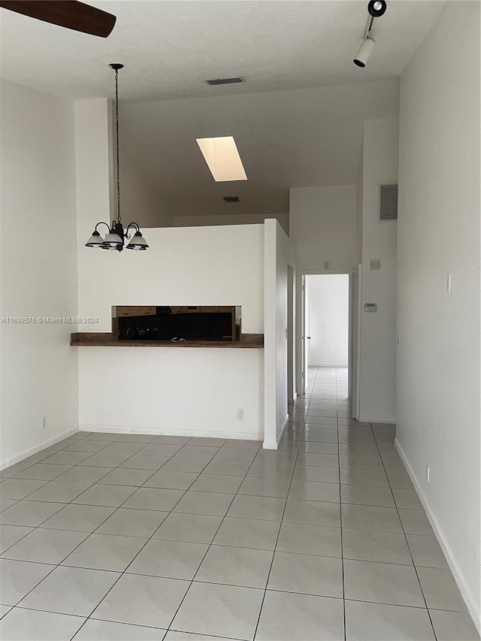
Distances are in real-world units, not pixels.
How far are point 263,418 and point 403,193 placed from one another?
2569 millimetres

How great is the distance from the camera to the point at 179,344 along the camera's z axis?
5.16 meters

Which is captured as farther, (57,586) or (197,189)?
(197,189)

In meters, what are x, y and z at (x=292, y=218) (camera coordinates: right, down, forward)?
(0.78, -1.54, 7.52)

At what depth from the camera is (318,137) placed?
614cm

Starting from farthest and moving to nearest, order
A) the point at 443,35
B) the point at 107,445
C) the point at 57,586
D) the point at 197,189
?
the point at 197,189 > the point at 107,445 > the point at 443,35 > the point at 57,586

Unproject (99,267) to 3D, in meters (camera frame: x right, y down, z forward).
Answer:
(-1.53, -0.58, 5.43)

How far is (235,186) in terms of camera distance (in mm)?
7637

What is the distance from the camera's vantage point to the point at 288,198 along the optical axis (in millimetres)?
8031

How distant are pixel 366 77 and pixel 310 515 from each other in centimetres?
390

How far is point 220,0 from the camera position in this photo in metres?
3.29

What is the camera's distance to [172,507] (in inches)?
138

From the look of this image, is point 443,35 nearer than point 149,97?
Yes

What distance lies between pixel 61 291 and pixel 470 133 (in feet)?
13.3

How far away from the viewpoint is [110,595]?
2.47 m

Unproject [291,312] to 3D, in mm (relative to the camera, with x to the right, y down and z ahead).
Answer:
(701, -113, 6812)

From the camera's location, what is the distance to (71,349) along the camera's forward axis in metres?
5.39

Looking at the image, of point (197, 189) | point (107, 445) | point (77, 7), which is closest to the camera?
point (77, 7)

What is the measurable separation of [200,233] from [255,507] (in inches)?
112

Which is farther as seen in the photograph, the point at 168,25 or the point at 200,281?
the point at 200,281

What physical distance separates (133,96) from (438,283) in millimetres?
3729

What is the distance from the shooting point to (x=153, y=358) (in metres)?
5.37

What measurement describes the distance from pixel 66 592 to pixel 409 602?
1684 millimetres
